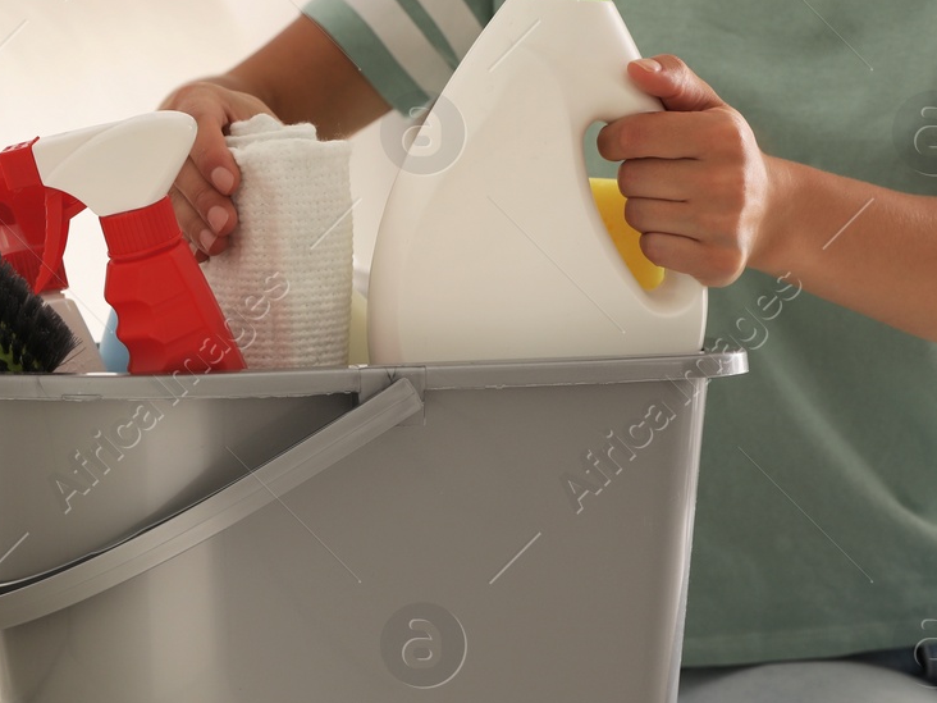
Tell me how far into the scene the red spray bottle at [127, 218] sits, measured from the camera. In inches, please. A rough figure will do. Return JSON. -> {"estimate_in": 37}
